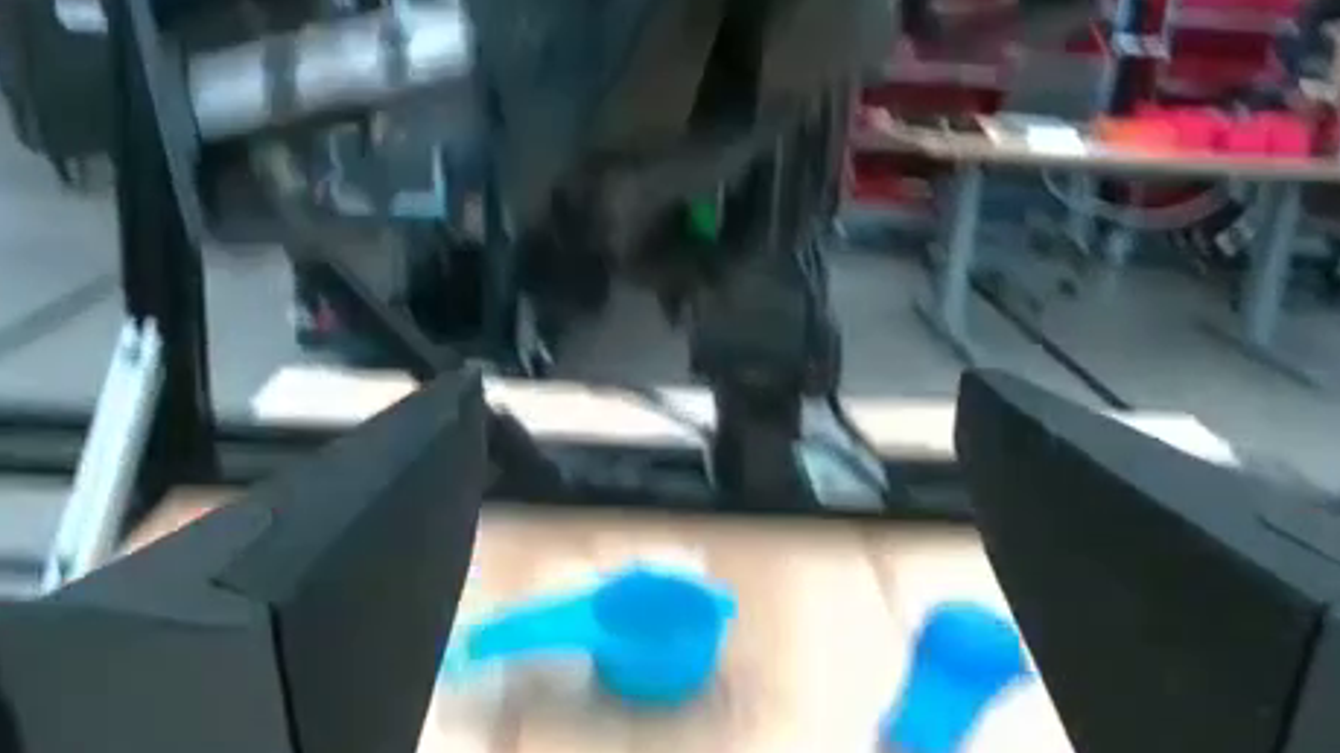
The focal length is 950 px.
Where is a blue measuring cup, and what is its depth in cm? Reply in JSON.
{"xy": [643, 623], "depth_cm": 43.7}
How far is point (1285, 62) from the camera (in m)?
3.292
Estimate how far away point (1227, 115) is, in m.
2.966
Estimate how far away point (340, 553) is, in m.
0.066
